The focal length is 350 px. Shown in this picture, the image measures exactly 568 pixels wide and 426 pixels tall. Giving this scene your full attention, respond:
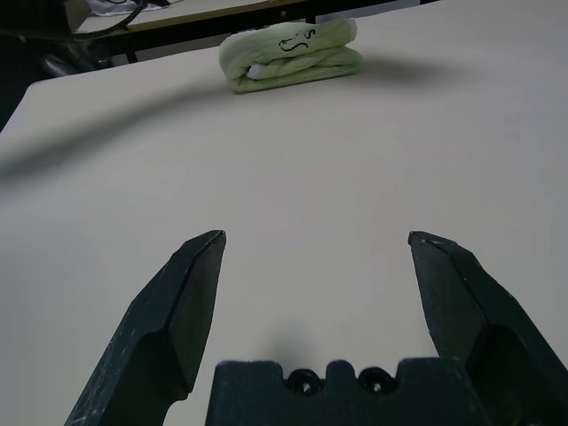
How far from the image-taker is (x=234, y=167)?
28.5cm

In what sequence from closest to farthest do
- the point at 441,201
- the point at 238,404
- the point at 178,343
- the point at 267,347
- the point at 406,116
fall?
1. the point at 238,404
2. the point at 178,343
3. the point at 267,347
4. the point at 441,201
5. the point at 406,116

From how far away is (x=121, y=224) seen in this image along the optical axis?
0.792 ft

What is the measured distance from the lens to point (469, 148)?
0.910 ft

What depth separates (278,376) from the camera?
64 millimetres

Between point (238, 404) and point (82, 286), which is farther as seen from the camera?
point (82, 286)

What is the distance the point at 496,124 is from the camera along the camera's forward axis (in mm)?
304

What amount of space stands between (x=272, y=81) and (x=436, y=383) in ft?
1.37

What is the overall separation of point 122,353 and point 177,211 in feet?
0.59

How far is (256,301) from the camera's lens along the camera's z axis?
17.8 cm

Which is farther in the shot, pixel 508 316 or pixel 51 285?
pixel 51 285

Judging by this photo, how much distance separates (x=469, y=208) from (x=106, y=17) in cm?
146.1

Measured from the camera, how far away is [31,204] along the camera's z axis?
0.897ft

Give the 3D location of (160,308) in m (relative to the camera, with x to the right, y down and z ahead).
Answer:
(-0.029, 0.022, 0.083)

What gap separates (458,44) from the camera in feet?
1.61

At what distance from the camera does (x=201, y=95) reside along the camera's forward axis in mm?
435

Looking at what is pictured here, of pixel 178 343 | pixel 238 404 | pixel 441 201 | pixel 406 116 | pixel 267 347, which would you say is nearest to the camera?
pixel 238 404

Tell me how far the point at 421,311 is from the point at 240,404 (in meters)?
0.13

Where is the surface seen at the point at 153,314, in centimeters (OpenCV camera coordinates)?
(-3.0, 2.3, 8.2)

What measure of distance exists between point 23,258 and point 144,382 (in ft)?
0.66

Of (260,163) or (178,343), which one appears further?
(260,163)

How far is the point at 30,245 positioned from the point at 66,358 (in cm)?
10.7

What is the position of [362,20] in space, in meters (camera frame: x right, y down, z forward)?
(0.161, -0.380, 0.678)
